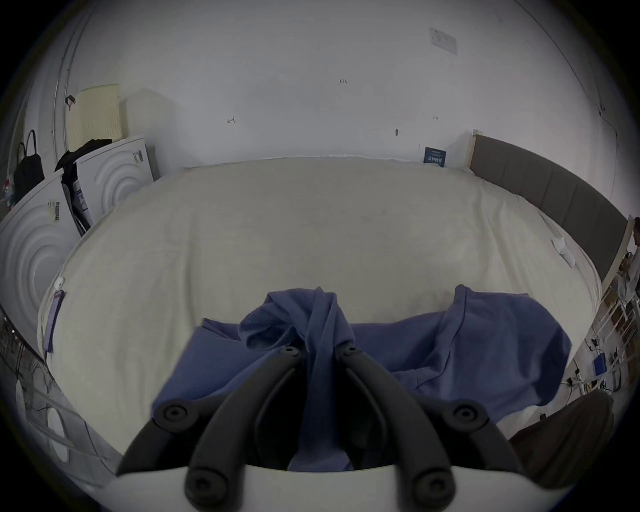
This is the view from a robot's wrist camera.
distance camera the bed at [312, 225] 324 mm.
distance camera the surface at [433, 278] 232 mm.
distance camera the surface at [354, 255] 266 mm.
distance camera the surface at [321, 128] 923 mm.
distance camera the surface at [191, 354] 139 mm.
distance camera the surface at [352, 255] 266 mm.
